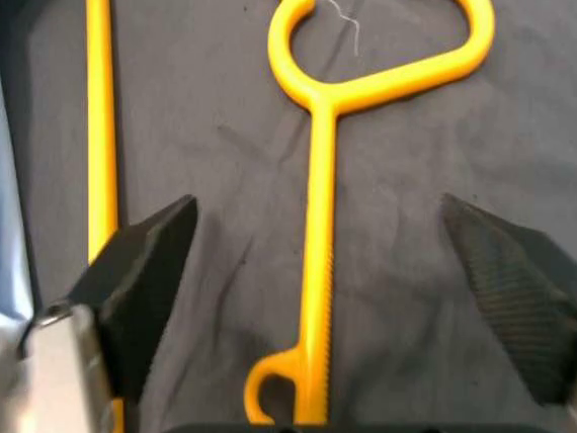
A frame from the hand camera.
- Give me the range from the camera to the point at <55, 348>. Answer in cm. Tell me briefly.
- Roughly 6.5 centimetres from the viewpoint.
- camera to the point at <301, 248> longer than camera to the point at <17, 85>? (Y/N)
- N
- Given the point at <306, 219> and the point at <561, 350>, return the one farther from the camera. Answer in a sentence.
- The point at <306, 219> is further away.
- How far from the camera would you say the point at <369, 315> is (cm)? Tell me briefly.
- Approximately 13.7 centimetres.
